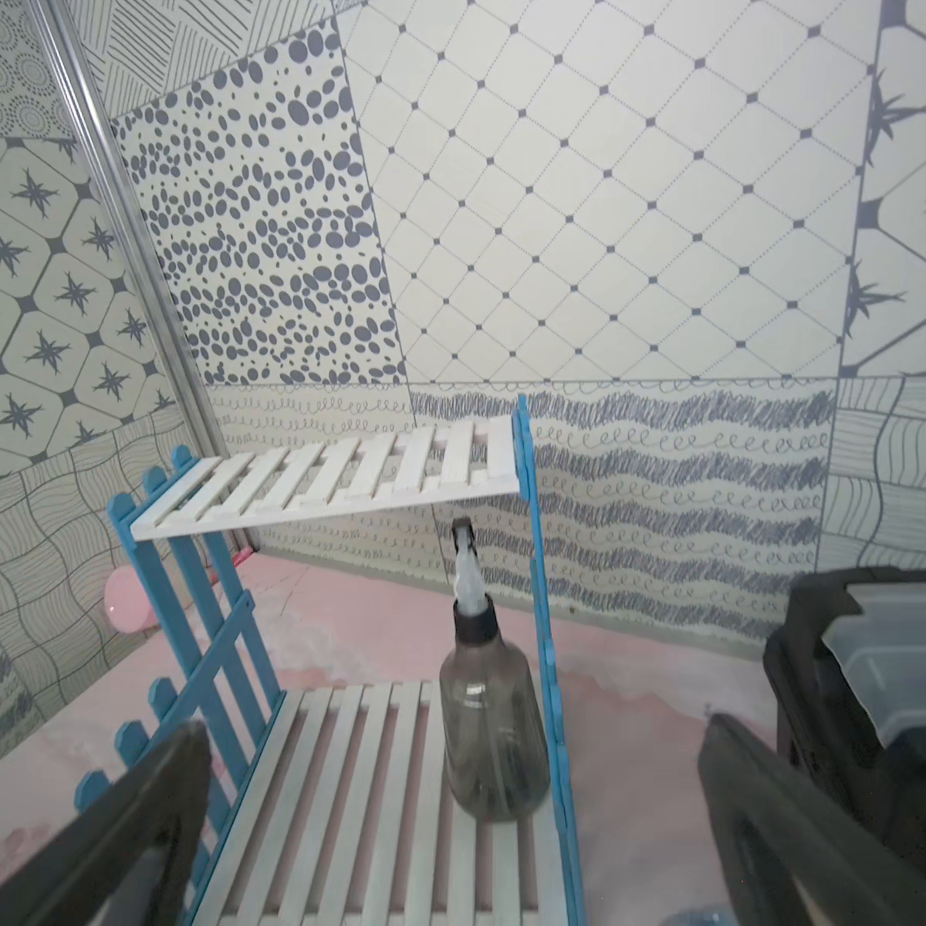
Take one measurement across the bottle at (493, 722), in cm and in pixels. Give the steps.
Real size: about 18.6 cm
Opposite edges: (482, 577), (501, 820)
Size in the image = sqrt((501 - 482)^2 + (820 - 577)^2) = 244 px
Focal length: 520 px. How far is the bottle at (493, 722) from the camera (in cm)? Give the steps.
Distance from the camera = focal length * real size / size in the image = 520 * 18.6 / 244 = 39.6 cm
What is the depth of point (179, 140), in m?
0.628
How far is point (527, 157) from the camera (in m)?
0.453
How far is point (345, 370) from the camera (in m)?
0.652
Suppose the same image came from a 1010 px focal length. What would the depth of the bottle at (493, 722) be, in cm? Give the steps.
Distance from the camera = focal length * real size / size in the image = 1010 * 18.6 / 244 = 77.0 cm
